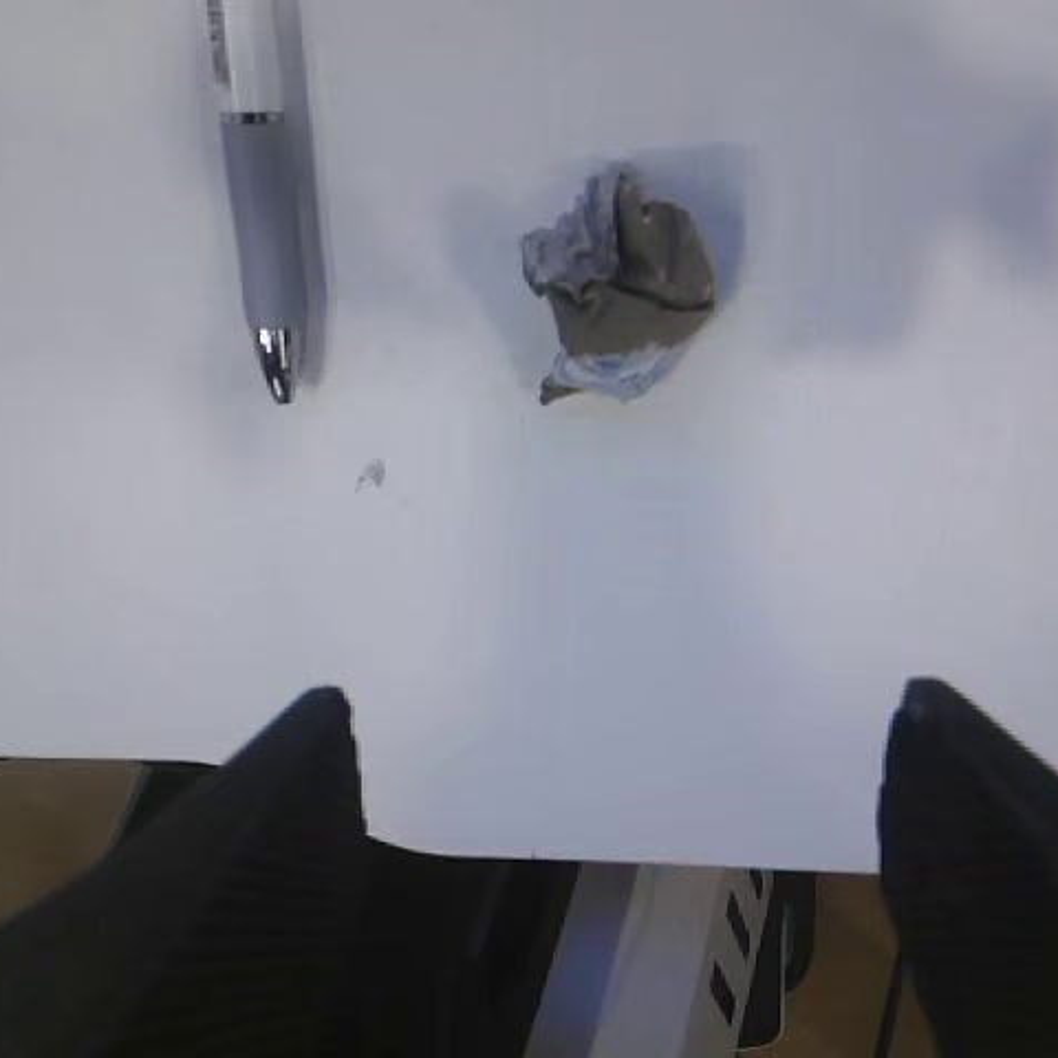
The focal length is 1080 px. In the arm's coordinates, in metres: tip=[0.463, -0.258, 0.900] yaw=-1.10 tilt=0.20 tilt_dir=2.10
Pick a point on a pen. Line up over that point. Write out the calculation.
Pen: at (245, 60)
Where the gripper would land: (710, 394)
Gap right in the picture ≈ -0.087 m
Gap up in the picture ≈ 0.060 m
Picture right, in the arm's axes = (cos(yaw), sin(yaw)) = (cos(-1.10), sin(-1.10)) = (0.454, -0.891)
Picture up, in the arm's axes = (-sin(yaw), cos(yaw)) = (0.891, 0.454)
Move = gap right × picture right + gap up × picture up = -0.087 × (0.454, -0.891) + 0.060 × (0.891, 0.454) = (0.014, 0.105) m
Target = tip + move = (0.463, -0.258) + (0.014, 0.105) = (0.477, -0.153) m
Length of the move = √(0.014² + 0.105²) = 0.106 m
Lined up before the move (within 0.02 m)? 0.106 ≥ 0.02, so no
